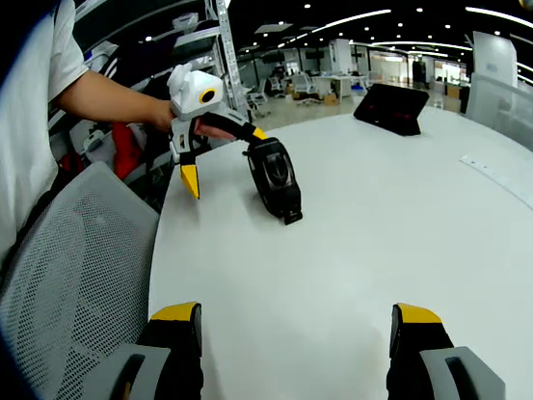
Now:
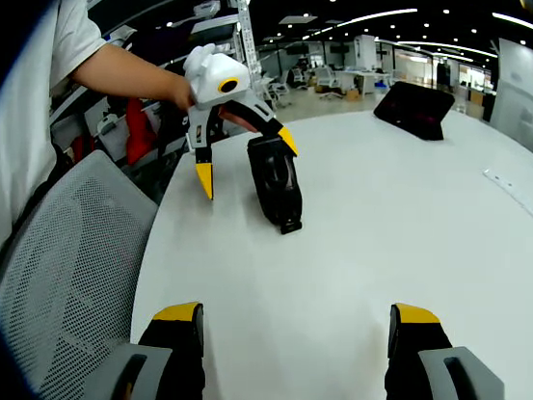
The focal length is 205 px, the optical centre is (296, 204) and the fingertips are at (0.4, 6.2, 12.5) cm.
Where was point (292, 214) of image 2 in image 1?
[293, 206]
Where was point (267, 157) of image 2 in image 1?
[270, 157]
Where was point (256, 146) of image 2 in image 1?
[257, 148]
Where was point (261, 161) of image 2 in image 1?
[264, 161]
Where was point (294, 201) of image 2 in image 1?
[293, 196]
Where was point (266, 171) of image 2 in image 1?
[269, 169]
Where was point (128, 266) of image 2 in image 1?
[135, 275]
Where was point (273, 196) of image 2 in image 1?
[275, 191]
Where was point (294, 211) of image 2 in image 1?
[295, 203]
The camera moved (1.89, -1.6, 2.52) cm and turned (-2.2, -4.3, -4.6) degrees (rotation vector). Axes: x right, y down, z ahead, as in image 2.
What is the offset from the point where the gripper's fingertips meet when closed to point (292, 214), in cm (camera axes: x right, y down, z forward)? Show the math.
Match in image 1: (293, 206)
Lens distortion: small
Corrected for the turn = (293, 206) rotated by (2.2, 4.3, 4.6) degrees = (309, 198)
Disparity in x = 309 − 292 = 17 px
Pixels from centre = 309 − 296 = 13 px
Depth = (focal length × move right − pixels from centre × move ahead) ÷ disparity = (205 × 1.89 − 13 × 2.52) ÷ 17 = (387.45 − 32.76) ÷ 17 = 354.69 ÷ 17 = 20.9 cm
Right of the camera = (x − centre x) × depth ÷ focal length = (292 − 296) × 20.9 ÷ 205 = -0.4 cm
Down from the camera = (y − centre y) × depth ÷ focal length = (214 − 204) × 20.9 ÷ 205 = 1.0 cm
From the fingertips = (right, down, depth) − fingertips = (-0.4, 1.0, 20.9) − (0.4, 6.2, 12.5) = (-0.8, -5.2, 8.4) cm
Is that point where the fingertips would close? no
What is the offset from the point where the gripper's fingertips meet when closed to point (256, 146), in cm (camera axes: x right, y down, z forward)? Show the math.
Match in image 1: (257, 148)
Lens distortion: small
Corrected for the turn = (257, 148) rotated by (2.2, 4.3, 4.6) degrees = (277, 138)
Disparity in x = 277 − 256 = 21 px
Pixels from centre = 277 − 296 = -19 px
Depth = (focal length × move right − pixels from centre × move ahead) ÷ disparity = (205 × 1.89 − (-19) × 2.52) ÷ 21 = (387.45 − (-47.88)) ÷ 21 = 435.33 ÷ 21 = 20.7 cm
Right of the camera ≈ -4.2 cm
Down from the camera ≈ -6.2 cm
From the fingertips = (right, down, depth) − fingertips = (-4.2, -6.2, 20.7) − (0.4, 6.2, 12.5) = (-4.6, -12.4, 8.2) cm
Is that point where the fingertips would close? no
